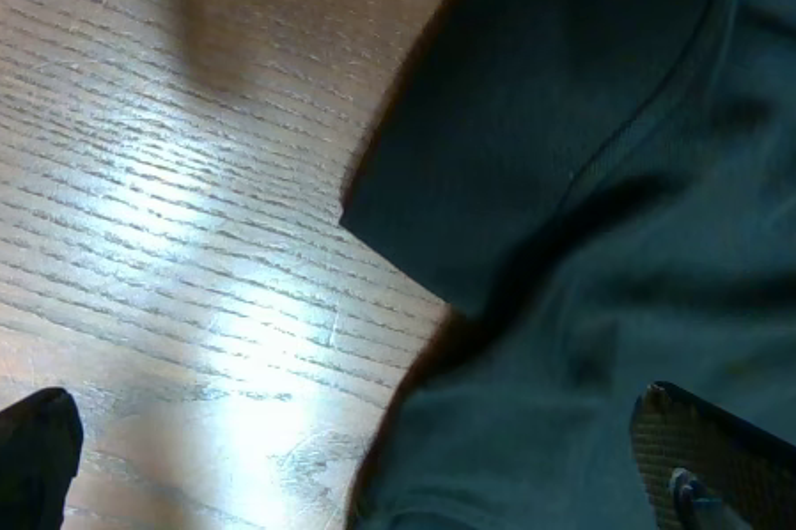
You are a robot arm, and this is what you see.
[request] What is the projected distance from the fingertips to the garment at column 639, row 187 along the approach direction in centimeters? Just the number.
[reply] 10.1
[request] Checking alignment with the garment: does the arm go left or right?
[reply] right
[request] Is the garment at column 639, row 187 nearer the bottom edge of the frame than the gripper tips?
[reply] no
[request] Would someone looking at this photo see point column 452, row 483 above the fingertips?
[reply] no
